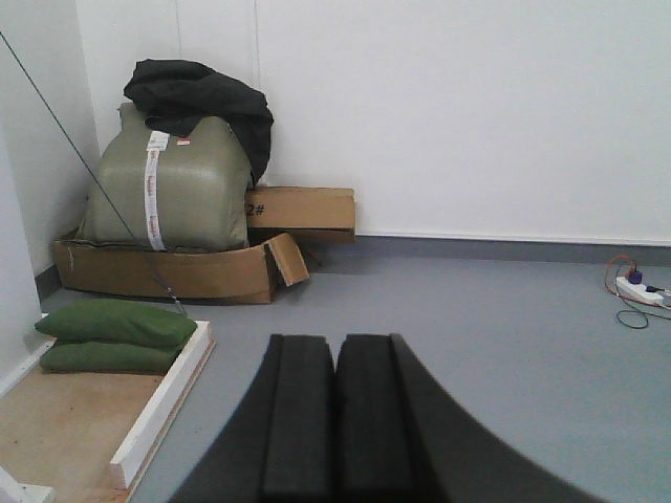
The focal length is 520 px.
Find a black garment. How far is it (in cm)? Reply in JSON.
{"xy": [178, 91], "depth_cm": 203.0}
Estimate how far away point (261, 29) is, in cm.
222.5
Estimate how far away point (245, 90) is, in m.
2.115
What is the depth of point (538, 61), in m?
2.163
